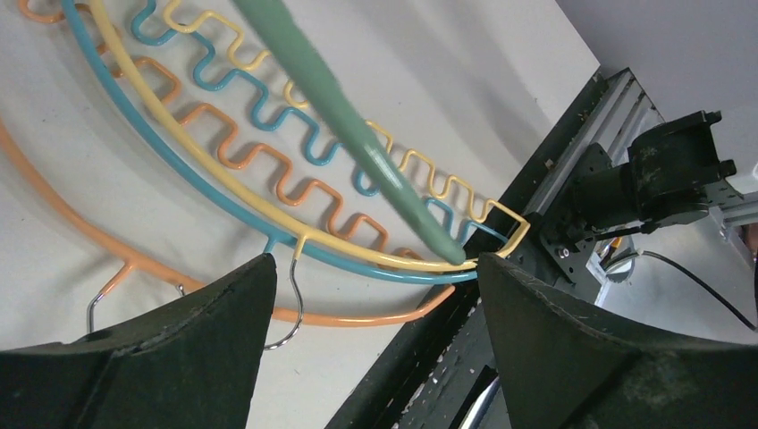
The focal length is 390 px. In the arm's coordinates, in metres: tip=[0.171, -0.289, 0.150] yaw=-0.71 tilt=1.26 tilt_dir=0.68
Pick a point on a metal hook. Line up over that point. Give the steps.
Metal hook: pixel (282, 341)
Where the gripper would land: (282, 301)
Gap right in the picture ≈ 0.002 m
Gap up in the picture ≈ -0.027 m
Picture right, in the arm's axes = (cos(yaw), sin(yaw)) = (cos(-0.71), sin(-0.71)) = (0.758, -0.652)
Picture up, in the arm's axes = (-sin(yaw), cos(yaw)) = (0.652, 0.758)
Move = gap right × picture right + gap up × picture up = 0.002 × (0.758, -0.652) + (-0.027) × (0.652, 0.758) = (-0.016, -0.022) m
New position = tip + move = (0.171, -0.289) + (-0.016, -0.022) = (0.155, -0.311) m
Distance to move = √((-0.016)² + (-0.022)²) = 0.027 m
Already lined up (within 0.02 m)? 0.027 ≥ 0.02, so no
